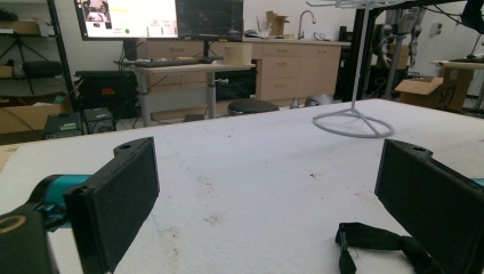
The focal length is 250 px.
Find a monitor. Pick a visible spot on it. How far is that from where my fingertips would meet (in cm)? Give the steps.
Where the fingertips would meet: pixel (263, 153), depth: about 11.4 cm
Monitor: pixel (113, 19), depth: about 143.7 cm
Ahead = object depth - fingertip depth = 143.7 - 11.4 = 132.3 cm
Right of the fingertips: about -76.1 cm
Down from the fingertips: about -69.1 cm
Distance = sqrt(ahead^2 + right^2 + down^2) = sqrt(132.3^2 + (-76.1)^2 + (-69.1)^2) = 167.5 cm
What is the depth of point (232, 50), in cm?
166.9
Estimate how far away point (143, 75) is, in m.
1.647
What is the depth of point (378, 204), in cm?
22.7
